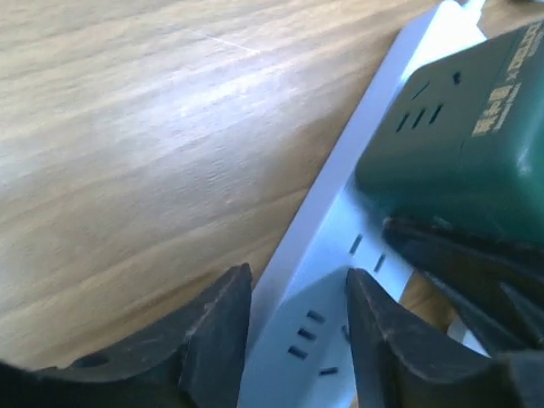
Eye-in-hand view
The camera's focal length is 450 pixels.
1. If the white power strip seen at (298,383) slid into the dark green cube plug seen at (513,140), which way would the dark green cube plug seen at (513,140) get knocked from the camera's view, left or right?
Right.
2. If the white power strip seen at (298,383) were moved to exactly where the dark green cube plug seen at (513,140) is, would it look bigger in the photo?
Yes.
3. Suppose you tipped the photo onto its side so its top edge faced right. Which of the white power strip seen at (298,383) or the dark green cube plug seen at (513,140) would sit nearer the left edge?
The white power strip.
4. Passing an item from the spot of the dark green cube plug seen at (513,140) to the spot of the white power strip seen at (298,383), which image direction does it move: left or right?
Left.
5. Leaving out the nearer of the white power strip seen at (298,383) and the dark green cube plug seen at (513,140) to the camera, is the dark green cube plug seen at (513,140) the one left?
No.
